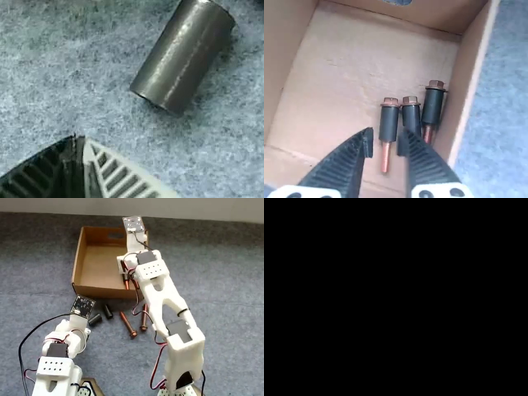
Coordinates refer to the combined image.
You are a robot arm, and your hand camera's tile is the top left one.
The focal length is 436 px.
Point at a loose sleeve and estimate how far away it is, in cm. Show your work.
Pixel: (184, 52)
Endpoints: (154, 104), (215, 2)
Apparent size = sqrt((215 - 154)**2 + (104 - 2)**2) = 119 px
True size ~ 3.3 cm
Depth = focal length * true size / apparent size = 436 * 3.3 / 119 = 12.1 cm
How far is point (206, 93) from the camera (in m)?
0.13
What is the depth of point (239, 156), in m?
0.13
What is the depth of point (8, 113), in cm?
14.0
